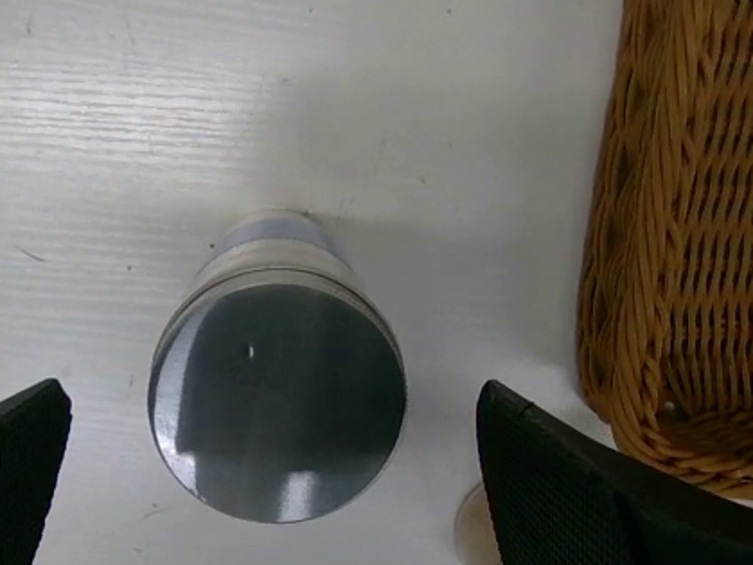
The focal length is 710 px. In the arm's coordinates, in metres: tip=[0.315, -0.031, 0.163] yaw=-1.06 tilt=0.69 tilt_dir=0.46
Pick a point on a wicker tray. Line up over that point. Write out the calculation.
Wicker tray: pixel (725, 335)
Spot straight below the gripper: (267, 389)
Gap right in the image ≈ 0.194 m
Gap up in the image ≈ -0.022 m (measured parallel to the ground, though from here the point appears above the landing spot)
Image right, in the arm's axes = (cos(yaw), sin(yaw)) = (cos(-1.06), sin(-1.06)) = (0.489, -0.872)
Image up, in the arm's axes = (-sin(yaw), cos(yaw)) = (0.872, 0.489)
Move = gap right × image right + gap up × image up = 0.194 × (0.489, -0.872) + (-0.022) × (0.872, 0.489) = (0.076, -0.180) m
Target = tip + move = (0.315, -0.031) + (0.076, -0.180) = (0.391, -0.211) m
Distance to move = √(0.076² + (-0.180)²) = 0.195 m
Lined up before moving (within 0.02 m)? 0.195 ≥ 0.02, so no
